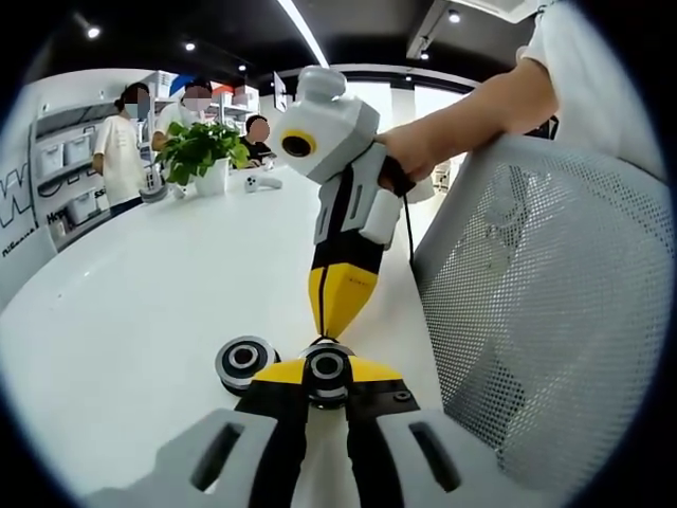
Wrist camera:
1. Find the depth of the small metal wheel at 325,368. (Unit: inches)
approx. 4.6 inches
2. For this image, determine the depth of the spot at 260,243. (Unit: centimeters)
approx. 31.9 centimeters
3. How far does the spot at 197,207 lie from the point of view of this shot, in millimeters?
approx. 560 millimeters
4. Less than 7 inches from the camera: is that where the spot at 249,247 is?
no
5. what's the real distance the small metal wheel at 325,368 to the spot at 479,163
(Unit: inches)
approx. 9.9 inches
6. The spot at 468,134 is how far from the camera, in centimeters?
approx. 18.0 centimeters
